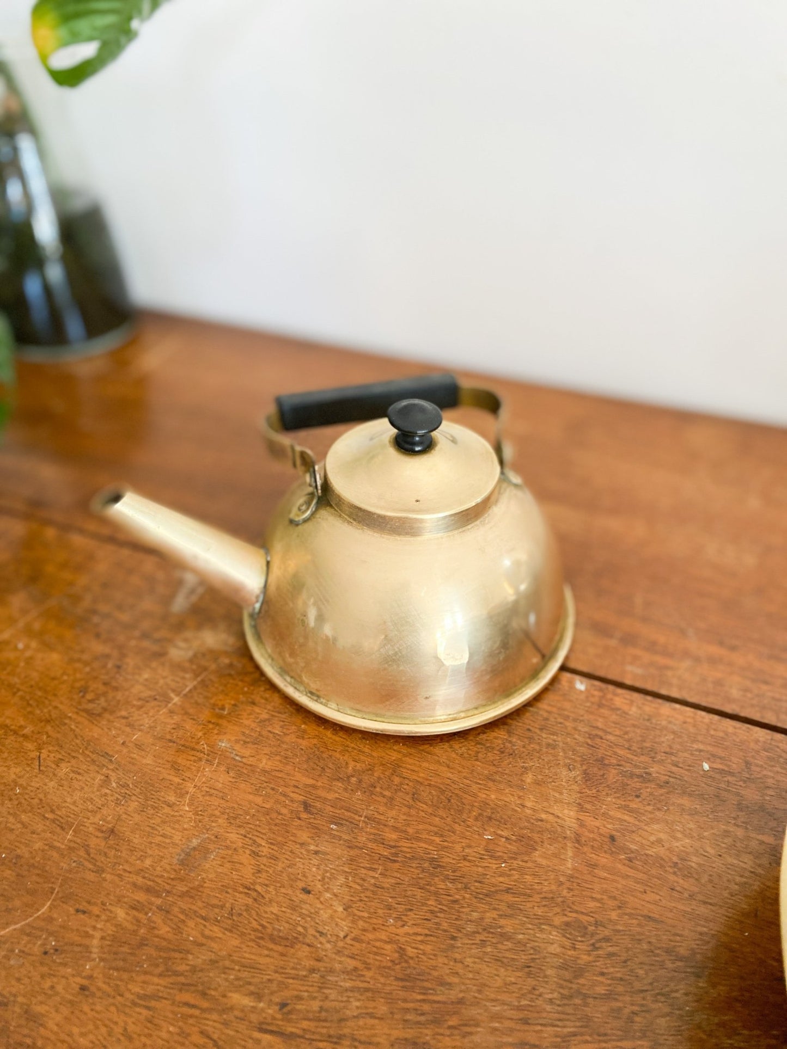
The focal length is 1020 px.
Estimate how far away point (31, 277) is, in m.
0.76
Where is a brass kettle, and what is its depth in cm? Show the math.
Location: (387, 563)
Endpoints: (102, 492), (568, 647)
Apparent size = √((568 - 102)² + (647 - 492)²) = 491 px
Real size ≈ 23.7 cm
Distance = focal length × real size / apparent size = 1020 × 23.7 / 491 = 49.2 cm
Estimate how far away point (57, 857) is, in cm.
46.3
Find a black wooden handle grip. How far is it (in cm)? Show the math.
Location: (362, 401)
Endpoints: (280, 413), (457, 386)
Apparent size = √((457 - 280)² + (413 - 386)²) = 179 px
Real size ≈ 9.7 cm
Distance = focal length × real size / apparent size = 1020 × 9.7 / 179 = 55.3 cm
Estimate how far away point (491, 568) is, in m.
0.48
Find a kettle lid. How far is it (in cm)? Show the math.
Location: (412, 471)
Endpoints: (325, 471), (500, 473)
Apparent size = √((500 - 325)² + (473 - 471)²) = 175 px
Real size ≈ 8.2 cm
Distance = focal length × real size / apparent size = 1020 × 8.2 / 175 = 47.8 cm
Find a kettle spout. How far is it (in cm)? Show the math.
Location: (189, 545)
Endpoints: (99, 494), (264, 587)
Apparent size = √((264 - 99)² + (587 - 494)²) = 189 px
Real size ≈ 9.4 cm
Distance = focal length × real size / apparent size = 1020 × 9.4 / 189 = 50.7 cm
